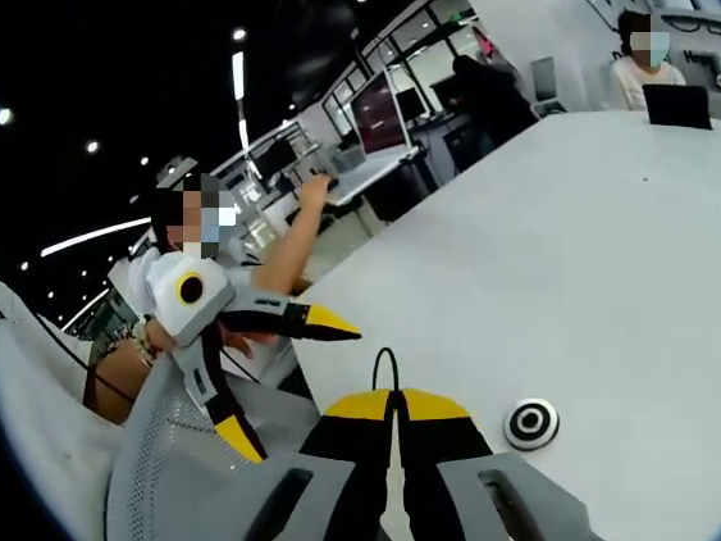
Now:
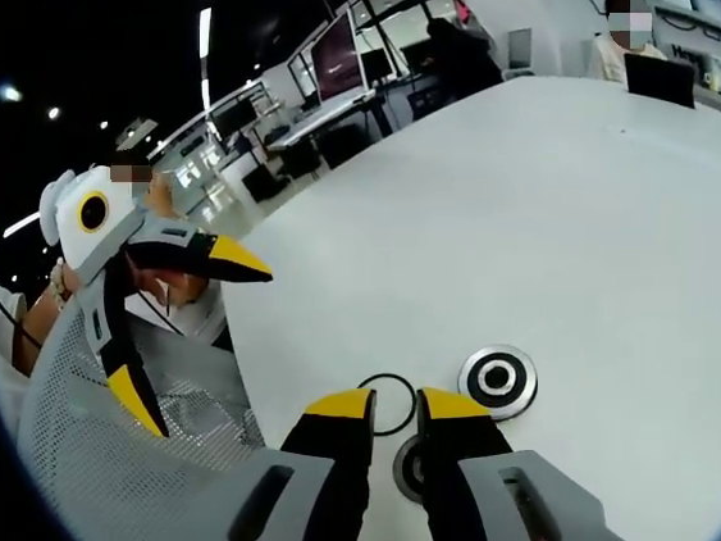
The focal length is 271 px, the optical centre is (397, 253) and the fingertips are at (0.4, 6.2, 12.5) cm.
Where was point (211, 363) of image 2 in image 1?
[296, 409]
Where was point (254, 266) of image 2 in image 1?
[346, 328]
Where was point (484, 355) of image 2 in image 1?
[521, 405]
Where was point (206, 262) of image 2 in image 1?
[302, 327]
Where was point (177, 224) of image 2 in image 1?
[269, 295]
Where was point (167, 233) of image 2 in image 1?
[260, 303]
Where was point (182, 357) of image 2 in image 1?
[269, 405]
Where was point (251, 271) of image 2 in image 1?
[343, 332]
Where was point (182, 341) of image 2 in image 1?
[262, 389]
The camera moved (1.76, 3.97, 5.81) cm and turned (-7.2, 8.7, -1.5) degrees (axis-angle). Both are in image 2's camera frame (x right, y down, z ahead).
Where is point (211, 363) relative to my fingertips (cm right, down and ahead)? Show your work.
In image 1: (296, 409)
Lens distortion: too large to triangulate
Depth ≈ 20.9 cm
Right of the camera ≈ -18.6 cm
Down from the camera ≈ 11.0 cm
From the fingertips = (right, down, depth) − fingertips = (-18.6, 11.0, 20.9) − (0.4, 6.2, 12.5) = (-19.0, 4.8, 8.4) cm
Would the fingertips close on that exact spot? no
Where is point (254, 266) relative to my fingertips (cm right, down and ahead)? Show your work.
In image 1: (346, 328)
Lens distortion: too large to triangulate
Depth ≈ 16.0 cm
Right of the camera ≈ -9.4 cm
Down from the camera ≈ 0.8 cm
From the fingertips = (right, down, depth) − fingertips = (-9.4, 0.8, 16.0) − (0.4, 6.2, 12.5) = (-9.8, -5.4, 3.5) cm
Would the fingertips close on that exact spot? no
